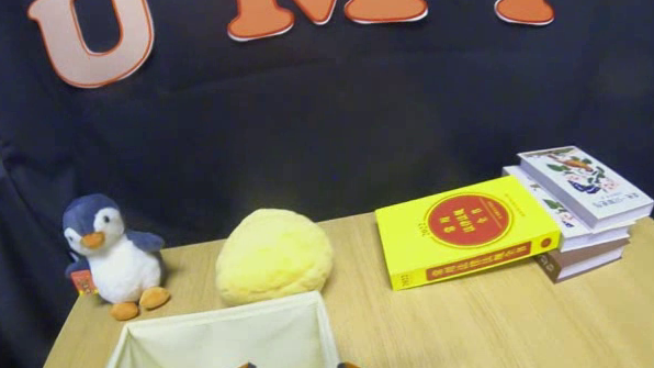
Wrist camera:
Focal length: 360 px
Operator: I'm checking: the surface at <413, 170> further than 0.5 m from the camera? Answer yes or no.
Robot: yes
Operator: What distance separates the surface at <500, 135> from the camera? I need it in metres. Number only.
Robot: 0.700
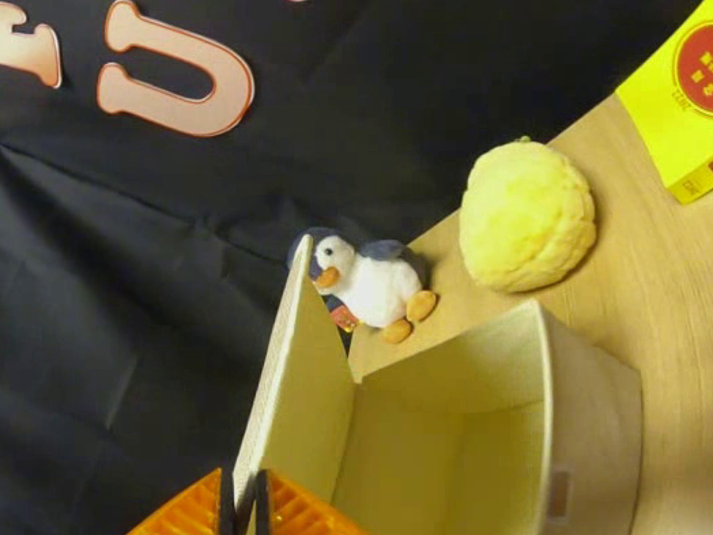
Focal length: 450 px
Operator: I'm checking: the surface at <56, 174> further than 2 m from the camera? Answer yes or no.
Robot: no
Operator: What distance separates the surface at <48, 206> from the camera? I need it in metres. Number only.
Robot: 0.953
